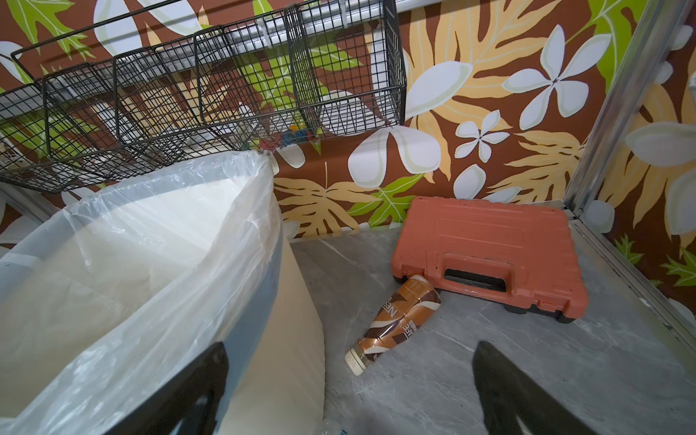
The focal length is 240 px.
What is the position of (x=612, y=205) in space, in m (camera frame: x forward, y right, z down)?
(0.462, 0.502, -0.019)

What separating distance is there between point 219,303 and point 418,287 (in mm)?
304

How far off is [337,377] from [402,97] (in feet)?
1.203

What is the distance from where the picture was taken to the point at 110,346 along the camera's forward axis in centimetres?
9.8

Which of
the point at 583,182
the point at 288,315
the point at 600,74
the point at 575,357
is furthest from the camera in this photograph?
the point at 583,182

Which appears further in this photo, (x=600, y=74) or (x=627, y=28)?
(x=600, y=74)

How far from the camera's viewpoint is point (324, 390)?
1.134 feet

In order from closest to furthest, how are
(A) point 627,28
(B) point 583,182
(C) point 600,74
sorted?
(A) point 627,28
(C) point 600,74
(B) point 583,182

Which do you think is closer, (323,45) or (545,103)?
(323,45)

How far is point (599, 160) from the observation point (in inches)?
17.81

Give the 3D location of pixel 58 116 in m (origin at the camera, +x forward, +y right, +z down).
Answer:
(0.433, -0.515, -0.166)

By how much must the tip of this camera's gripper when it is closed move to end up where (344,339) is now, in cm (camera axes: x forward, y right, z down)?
(30.8, -0.4, 14.0)

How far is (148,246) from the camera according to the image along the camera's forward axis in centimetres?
30.7

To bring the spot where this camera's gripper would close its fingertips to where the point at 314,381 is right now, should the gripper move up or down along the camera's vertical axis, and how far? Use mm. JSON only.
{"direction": "down", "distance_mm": 141}

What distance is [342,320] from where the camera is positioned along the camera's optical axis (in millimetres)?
428

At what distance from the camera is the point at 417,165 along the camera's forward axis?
19.59 inches

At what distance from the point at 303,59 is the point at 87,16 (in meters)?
0.315

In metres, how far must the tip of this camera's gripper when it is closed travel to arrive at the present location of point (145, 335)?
0.088

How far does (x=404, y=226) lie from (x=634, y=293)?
0.355 m

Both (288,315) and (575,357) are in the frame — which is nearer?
(288,315)

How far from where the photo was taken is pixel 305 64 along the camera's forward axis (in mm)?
377

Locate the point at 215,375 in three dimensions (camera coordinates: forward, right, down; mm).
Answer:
(87, -47, 53)

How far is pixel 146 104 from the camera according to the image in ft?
1.422

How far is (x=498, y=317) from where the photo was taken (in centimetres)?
37.7

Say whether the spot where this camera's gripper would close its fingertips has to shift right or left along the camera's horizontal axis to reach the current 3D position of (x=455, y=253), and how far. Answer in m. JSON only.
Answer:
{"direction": "right", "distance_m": 0.180}

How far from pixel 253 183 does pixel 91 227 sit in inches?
8.75

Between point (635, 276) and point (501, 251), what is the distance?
0.251 meters
